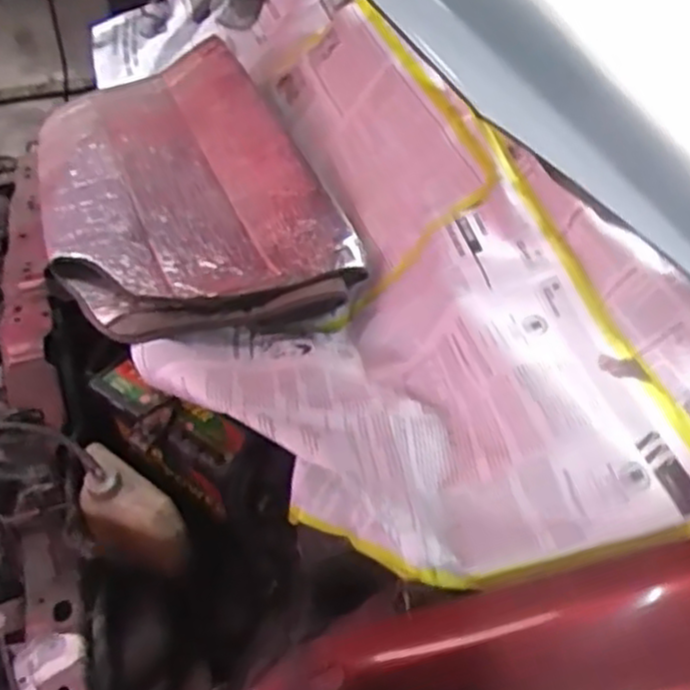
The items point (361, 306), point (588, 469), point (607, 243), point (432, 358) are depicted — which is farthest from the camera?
point (361, 306)

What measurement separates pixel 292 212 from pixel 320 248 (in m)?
0.067

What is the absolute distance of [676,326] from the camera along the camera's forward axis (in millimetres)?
729

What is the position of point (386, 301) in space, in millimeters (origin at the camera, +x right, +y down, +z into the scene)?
(51, -54, 898)

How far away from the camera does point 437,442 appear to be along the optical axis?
742 mm

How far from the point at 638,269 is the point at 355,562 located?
405mm

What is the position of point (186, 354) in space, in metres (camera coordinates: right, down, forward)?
(-0.183, 0.011, 0.855)

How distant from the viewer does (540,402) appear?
71.2 centimetres

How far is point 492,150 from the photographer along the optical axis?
0.885 metres

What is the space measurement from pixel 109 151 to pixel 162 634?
708 mm

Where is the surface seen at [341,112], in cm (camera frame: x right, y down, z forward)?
(-0.6, -35.6, 112.3)

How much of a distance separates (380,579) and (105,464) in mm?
398

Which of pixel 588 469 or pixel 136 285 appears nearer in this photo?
pixel 588 469

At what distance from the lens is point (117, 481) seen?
88.1 centimetres

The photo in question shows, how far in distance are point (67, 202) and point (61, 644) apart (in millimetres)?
589

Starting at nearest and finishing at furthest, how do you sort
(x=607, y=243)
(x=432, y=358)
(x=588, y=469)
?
(x=588, y=469) < (x=607, y=243) < (x=432, y=358)

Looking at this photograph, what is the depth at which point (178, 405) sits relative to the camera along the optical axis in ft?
2.852

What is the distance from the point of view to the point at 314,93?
1.170 m

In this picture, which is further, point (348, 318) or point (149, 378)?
point (348, 318)

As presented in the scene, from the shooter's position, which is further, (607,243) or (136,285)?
(136,285)

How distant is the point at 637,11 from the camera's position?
3.362 feet

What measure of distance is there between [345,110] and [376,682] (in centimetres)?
81.8

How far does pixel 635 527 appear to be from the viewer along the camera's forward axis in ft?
2.039
